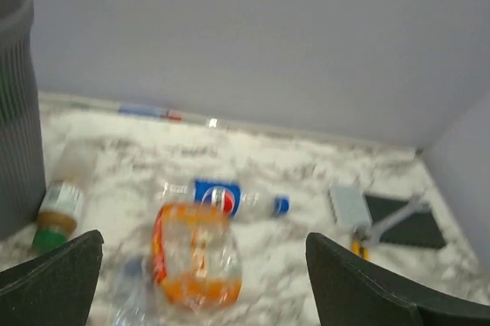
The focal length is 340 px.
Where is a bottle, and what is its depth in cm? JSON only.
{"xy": [60, 213], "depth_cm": 44.5}
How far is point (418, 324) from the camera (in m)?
0.066
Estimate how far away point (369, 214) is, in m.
0.637
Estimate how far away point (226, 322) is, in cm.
47.1
